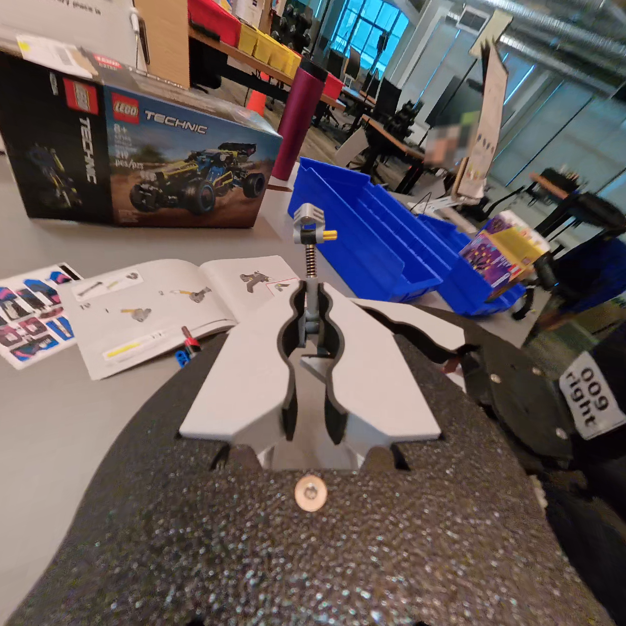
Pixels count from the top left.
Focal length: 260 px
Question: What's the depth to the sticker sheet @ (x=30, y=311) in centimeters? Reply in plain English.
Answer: That's 21.4 cm.

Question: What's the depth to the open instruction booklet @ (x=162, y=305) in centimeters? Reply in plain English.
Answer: That's 25.3 cm.

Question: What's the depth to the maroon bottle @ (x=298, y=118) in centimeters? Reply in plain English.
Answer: That's 54.4 cm.

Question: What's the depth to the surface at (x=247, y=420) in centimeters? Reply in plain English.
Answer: That's 6.7 cm.

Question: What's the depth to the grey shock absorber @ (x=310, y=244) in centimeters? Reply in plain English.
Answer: That's 14.1 cm.

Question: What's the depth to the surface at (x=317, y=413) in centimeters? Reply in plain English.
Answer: That's 27.0 cm.

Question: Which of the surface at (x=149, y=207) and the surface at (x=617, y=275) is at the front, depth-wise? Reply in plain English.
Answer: The surface at (x=149, y=207) is nearer.

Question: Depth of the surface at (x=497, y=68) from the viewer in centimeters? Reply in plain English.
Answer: It's roughly 91.6 cm from the lens.

